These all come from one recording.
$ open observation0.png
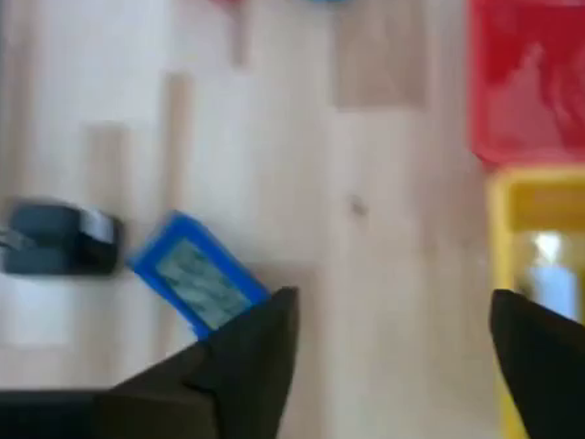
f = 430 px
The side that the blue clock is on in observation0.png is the left.
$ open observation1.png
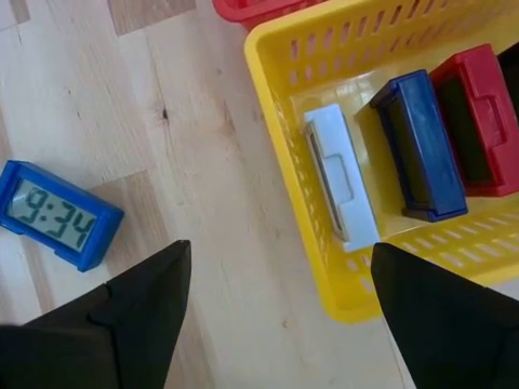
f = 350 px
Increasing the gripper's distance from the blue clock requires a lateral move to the right.
